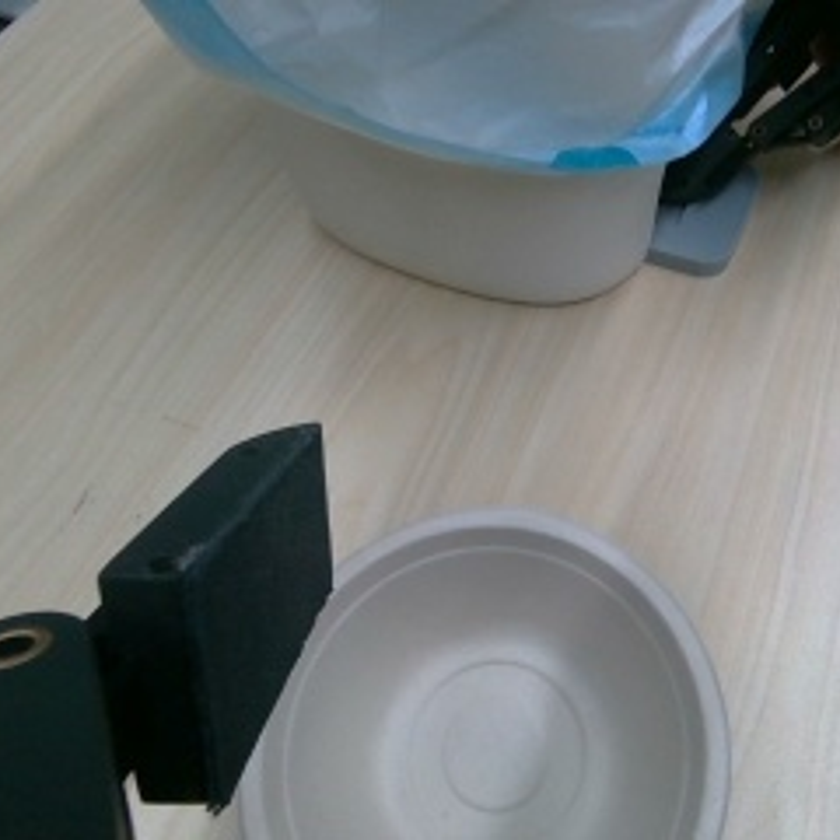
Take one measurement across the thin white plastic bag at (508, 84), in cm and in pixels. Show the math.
True size ≈ 16.2 cm
Edge pixels: (253, 84), (740, 84)
Size in the image = 740 - 253 = 487 px
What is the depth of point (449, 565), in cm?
24.3
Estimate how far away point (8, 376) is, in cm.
33.3
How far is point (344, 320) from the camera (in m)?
0.338
